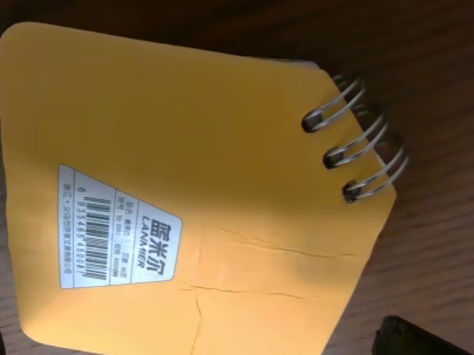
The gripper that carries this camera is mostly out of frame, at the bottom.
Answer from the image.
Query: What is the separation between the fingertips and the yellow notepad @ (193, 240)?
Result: ~1.2 inches
